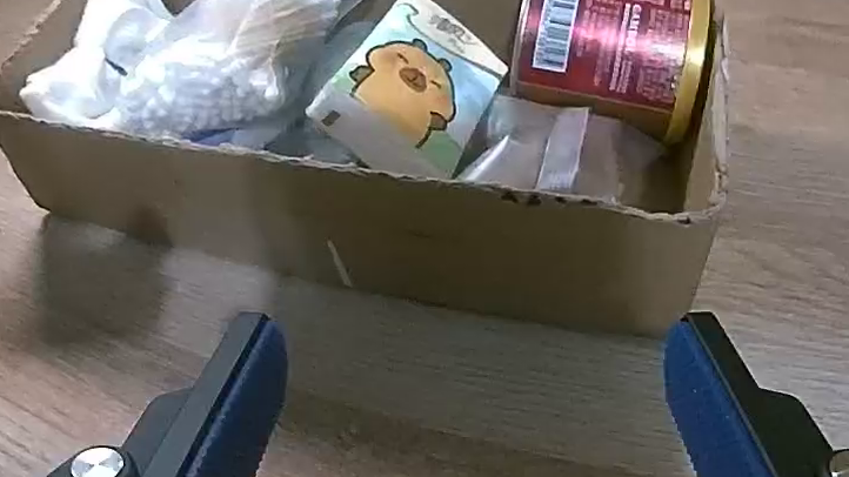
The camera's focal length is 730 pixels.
How wide is the cartoon animal at 402,81 where the fingers would close on it? The cartoon animal at 402,81 measures 34 millimetres across.
depth of the red can at 605,39 The depth of the red can at 605,39 is 229 millimetres.
Depth reading at the torn-edged cardboard box at 573,262? The torn-edged cardboard box at 573,262 has a depth from the camera of 198 millimetres.
